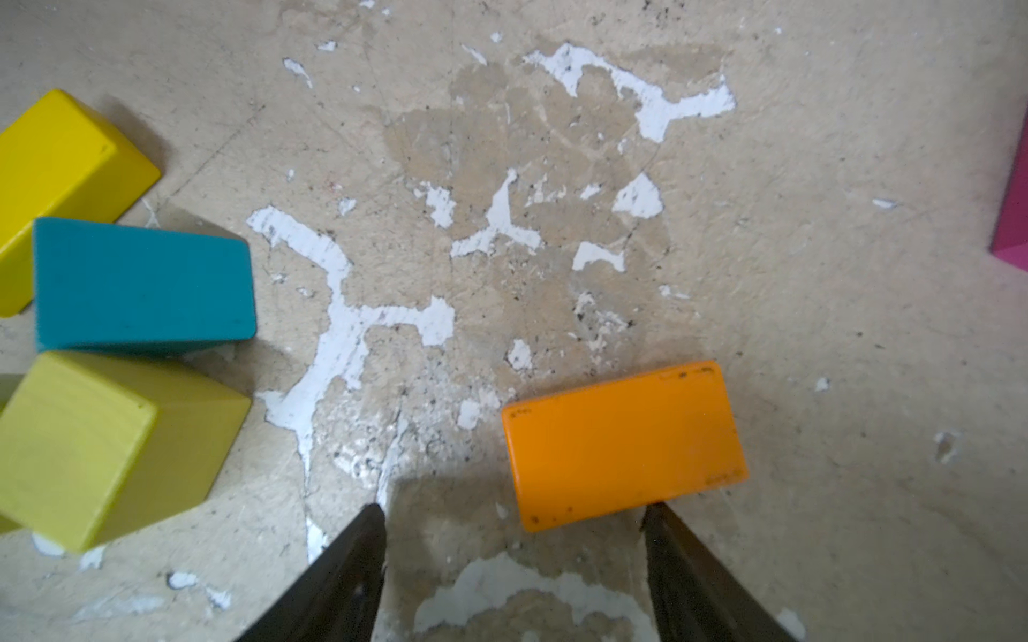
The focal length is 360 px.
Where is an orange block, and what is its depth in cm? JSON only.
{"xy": [633, 442], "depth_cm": 9.0}
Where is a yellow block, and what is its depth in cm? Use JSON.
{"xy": [119, 431], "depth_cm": 7.6}
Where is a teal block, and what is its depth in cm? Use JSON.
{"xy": [137, 290], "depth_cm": 8.9}
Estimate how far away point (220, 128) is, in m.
0.117
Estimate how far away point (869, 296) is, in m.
0.111
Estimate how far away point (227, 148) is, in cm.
11.6
